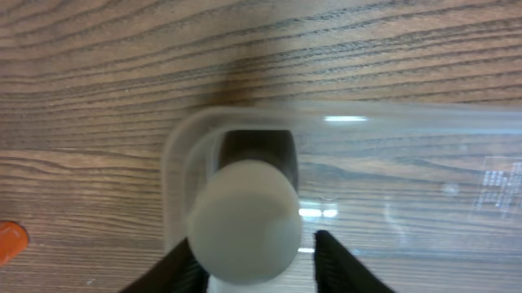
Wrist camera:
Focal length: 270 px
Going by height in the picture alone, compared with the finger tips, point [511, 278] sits lower.
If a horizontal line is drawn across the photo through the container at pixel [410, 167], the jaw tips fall below it.
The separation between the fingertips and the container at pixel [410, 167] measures 133 millimetres.
